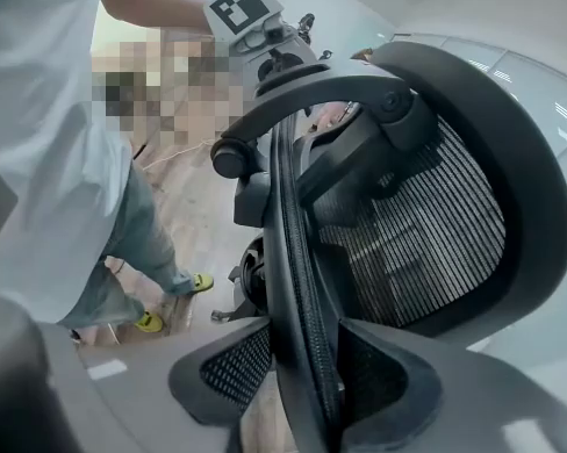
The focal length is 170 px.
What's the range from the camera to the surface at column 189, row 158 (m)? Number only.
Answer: 1.362
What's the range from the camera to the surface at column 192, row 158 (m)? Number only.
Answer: 1.372
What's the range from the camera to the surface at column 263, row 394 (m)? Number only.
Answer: 0.671
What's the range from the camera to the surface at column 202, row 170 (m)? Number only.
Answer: 1.359
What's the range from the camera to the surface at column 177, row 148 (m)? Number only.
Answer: 1.370
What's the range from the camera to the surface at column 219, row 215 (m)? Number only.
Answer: 1.198
